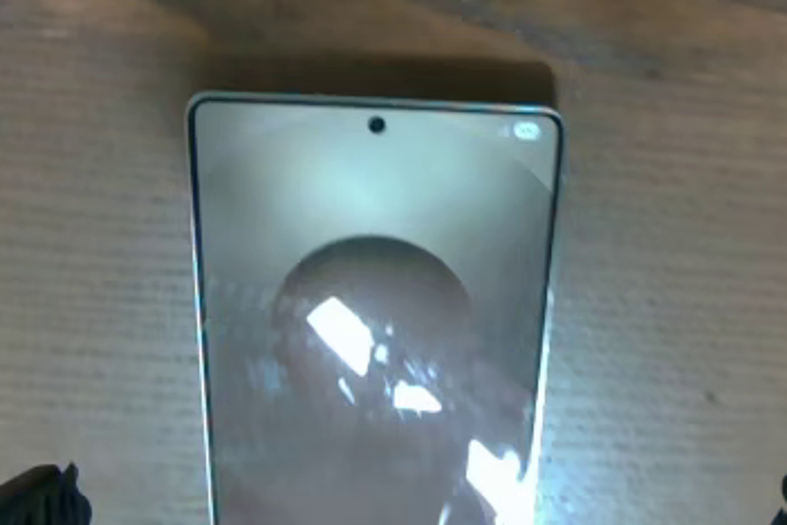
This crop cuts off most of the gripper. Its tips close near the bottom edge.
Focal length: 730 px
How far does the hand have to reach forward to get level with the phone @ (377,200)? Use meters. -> 0.070 meters.
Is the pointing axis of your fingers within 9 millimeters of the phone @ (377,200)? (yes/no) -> No.
